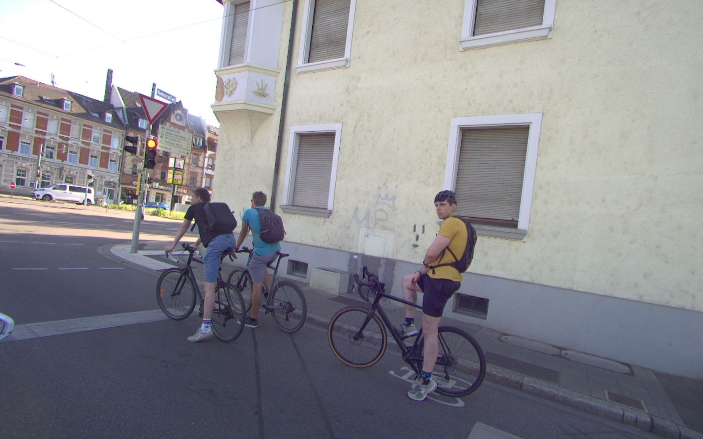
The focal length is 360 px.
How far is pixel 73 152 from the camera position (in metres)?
49.4

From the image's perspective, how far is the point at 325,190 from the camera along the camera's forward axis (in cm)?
847

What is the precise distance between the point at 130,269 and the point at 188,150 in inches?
173

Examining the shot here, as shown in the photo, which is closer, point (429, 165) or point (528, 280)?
point (528, 280)

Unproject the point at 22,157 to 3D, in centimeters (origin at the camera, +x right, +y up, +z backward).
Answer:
(-4078, 854, -4458)

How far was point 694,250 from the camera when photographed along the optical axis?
16.3 ft

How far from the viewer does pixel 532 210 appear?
6049 millimetres

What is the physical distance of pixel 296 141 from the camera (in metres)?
8.86

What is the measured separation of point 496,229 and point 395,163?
2.36 m

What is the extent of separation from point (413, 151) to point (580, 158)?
9.33 ft

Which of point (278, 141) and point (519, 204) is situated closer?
point (519, 204)

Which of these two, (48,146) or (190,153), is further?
(48,146)

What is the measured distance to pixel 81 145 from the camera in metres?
49.7

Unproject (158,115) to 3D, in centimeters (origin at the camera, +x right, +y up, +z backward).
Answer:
(-551, 311, -1022)

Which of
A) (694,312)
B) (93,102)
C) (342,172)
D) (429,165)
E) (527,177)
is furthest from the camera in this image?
(93,102)

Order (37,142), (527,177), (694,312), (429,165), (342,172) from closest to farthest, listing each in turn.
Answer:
(694,312)
(527,177)
(429,165)
(342,172)
(37,142)

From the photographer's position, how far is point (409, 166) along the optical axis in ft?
23.7

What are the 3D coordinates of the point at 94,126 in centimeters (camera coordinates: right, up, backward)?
(-3650, 1400, -5099)

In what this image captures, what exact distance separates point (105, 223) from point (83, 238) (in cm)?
783

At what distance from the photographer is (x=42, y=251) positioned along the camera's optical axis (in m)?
8.70

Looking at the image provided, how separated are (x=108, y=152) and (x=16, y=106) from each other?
35.6 ft

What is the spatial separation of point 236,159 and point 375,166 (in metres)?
4.35

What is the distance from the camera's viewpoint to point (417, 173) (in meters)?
7.13
